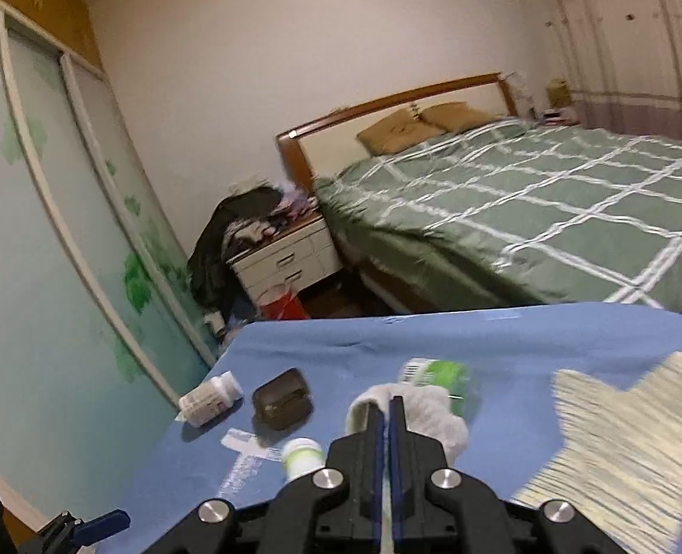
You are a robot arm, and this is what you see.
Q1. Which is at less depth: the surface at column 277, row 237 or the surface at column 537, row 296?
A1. the surface at column 537, row 296

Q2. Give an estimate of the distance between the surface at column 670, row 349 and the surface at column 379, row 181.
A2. 178.7 cm

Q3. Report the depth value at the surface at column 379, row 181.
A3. 191.5 cm

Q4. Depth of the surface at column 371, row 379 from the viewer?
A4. 39.6 cm

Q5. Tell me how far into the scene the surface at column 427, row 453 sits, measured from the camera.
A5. 8.6 cm

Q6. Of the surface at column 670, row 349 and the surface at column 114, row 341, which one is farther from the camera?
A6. the surface at column 114, row 341

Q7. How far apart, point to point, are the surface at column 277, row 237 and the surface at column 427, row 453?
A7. 199.8 cm

